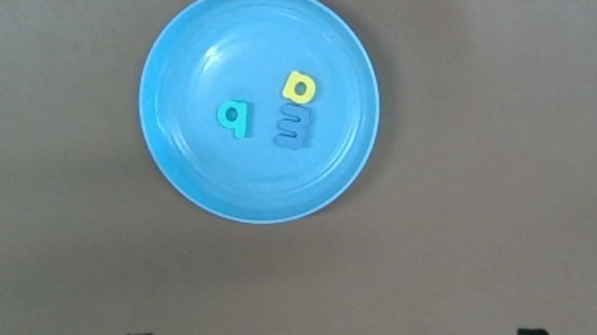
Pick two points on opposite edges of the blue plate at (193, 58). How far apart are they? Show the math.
Physical size ≈ 19.8 cm
Edge pixels: (140, 104), (379, 104)
Size in the image = 379 - 140 = 239 px
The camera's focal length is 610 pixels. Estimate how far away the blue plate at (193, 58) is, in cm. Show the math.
Distance = focal length × physical size / size in the image = 610 × 19.8 / 239 = 50.5 cm
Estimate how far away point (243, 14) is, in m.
0.506
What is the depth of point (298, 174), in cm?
52.7
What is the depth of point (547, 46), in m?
0.520
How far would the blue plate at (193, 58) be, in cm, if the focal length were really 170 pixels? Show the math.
Distance = focal length × physical size / size in the image = 170 × 19.8 / 239 = 14.1 cm
